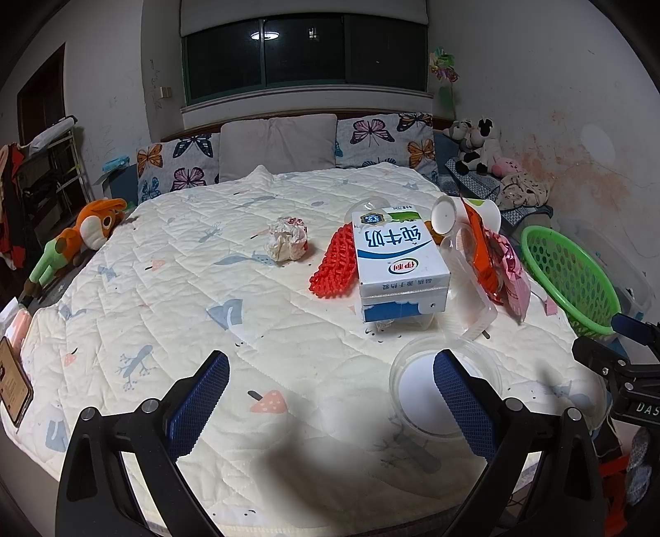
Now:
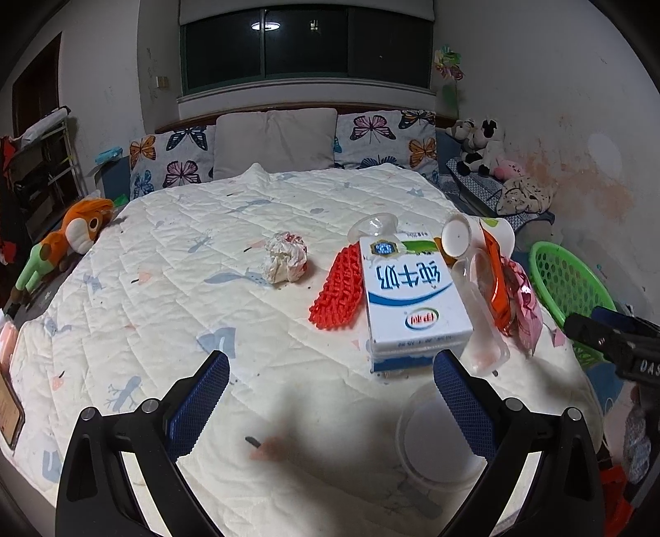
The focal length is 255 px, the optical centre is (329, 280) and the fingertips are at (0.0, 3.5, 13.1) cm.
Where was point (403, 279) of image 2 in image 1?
[388, 239]
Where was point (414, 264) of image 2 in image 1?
[398, 228]
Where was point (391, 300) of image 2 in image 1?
[377, 254]
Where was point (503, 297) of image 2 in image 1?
[485, 259]
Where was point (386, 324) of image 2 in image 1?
[372, 272]
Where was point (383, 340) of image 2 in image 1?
[369, 283]
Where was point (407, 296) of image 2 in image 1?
[391, 251]
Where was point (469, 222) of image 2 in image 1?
[454, 201]
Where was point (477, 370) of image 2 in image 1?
[467, 330]
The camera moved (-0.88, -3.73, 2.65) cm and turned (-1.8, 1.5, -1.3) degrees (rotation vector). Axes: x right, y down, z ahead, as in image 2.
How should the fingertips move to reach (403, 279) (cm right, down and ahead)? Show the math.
Match in image 1: (388, 239)
Lens distortion: small
Without the rotation = (388, 239) rotated by (1.8, -1.5, 1.3) degrees = (382, 232)
Parallax in y = 232 - 279 = -47 px
Pixels from centre = 232 - 280 = -48 px
Depth = (focal length × move down - pixels from centre × move ahead) / parallax = (255 × (-3.73) - (-48) × 2.65) / (-47) = (-951.15 - (-127.2)) / (-47) = -823.95 / (-47) = 17.5 cm
Right of the camera = (x - centre x) × depth / focal length = (403 - 329) × 17.5 / 255 = 5.1 cm
Down from the camera = (y - centre y) × depth / focal length = (279 - 280) × 17.5 / 255 = -0.1 cm
Offset = (right, down, depth) - fingertips = (5.1, -0.1, 17.5) - (0.0, 3.5, 13.1) = (5.1, -3.6, 4.4) cm
Between the fingers? no
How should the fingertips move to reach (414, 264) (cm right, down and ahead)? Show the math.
Match in image 1: (398, 228)
Lens distortion: small
Without the rotation = (398, 228) rotated by (1.8, -1.5, 1.3) degrees = (393, 221)
Parallax in y = 221 - 264 = -43 px
Pixels from centre = 221 - 280 = -59 px
Depth = (focal length × move down - pixels from centre × move ahead) / parallax = (255 × (-3.73) - (-59) × 2.65) / (-43) = (-951.15 - (-156.35)) / (-43) = -794.8 / (-43) = 18.5 cm
Right of the camera ≈ 6.4 cm
Down from the camera ≈ -1.2 cm
Offset = (right, down, depth) - fingertips = (6.4, -1.2, 18.5) - (0.0, 3.5, 13.1) = (6.4, -4.7, 5.4) cm
Between the fingers? no
